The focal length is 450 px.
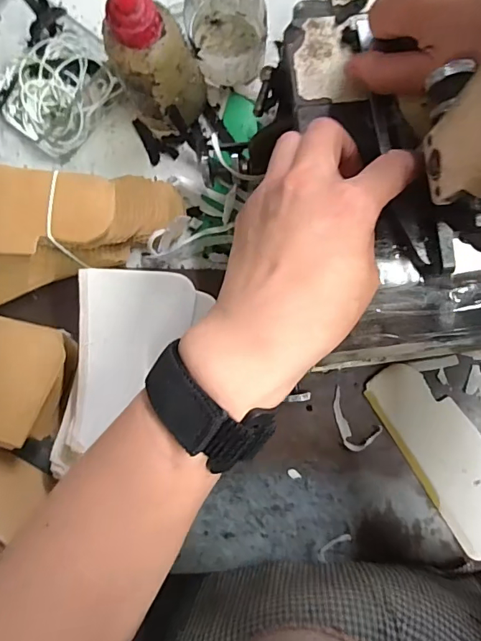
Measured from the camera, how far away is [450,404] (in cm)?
38.2

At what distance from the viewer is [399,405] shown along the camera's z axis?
38.5 centimetres

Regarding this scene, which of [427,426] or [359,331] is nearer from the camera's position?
[359,331]

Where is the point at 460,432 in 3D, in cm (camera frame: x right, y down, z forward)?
(19.2, 9.7, 38.2)

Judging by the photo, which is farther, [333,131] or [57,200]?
[57,200]

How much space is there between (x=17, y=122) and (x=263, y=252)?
0.32m

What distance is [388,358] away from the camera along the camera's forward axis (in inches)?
14.62

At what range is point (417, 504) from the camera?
387 millimetres

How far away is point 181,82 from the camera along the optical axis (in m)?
0.34

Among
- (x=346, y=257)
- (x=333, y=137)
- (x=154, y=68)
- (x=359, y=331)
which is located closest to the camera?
(x=346, y=257)

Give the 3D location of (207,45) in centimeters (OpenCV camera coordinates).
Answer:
(-2.8, -24.5, 39.4)

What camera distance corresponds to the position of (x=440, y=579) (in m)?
0.36

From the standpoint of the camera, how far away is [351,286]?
19.1cm

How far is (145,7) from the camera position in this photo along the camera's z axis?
0.926 ft

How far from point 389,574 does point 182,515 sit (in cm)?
24.7

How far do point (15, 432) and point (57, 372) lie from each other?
0.05 m

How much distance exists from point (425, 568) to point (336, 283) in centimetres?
31.0

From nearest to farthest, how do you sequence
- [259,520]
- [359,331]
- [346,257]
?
1. [346,257]
2. [359,331]
3. [259,520]

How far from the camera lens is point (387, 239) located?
25.2 cm

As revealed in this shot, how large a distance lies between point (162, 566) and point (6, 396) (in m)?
0.18

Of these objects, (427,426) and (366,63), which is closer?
(366,63)

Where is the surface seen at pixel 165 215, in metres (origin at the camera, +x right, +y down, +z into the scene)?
(-0.062, -0.091, 0.393)

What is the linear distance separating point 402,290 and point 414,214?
4.4cm
